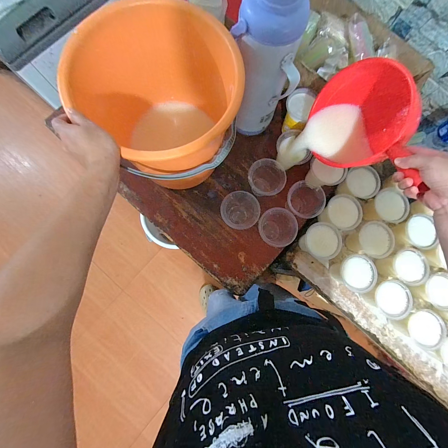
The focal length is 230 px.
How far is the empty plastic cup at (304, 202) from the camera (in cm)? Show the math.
Opposite edges: (286, 200), (326, 200)
Actual span ≈ 10.4 cm
Span in the image = 326 - 286 = 40 px
Depth = focal length · actual span / span in the image = 230 · 10.4 / 40 = 59.8 cm
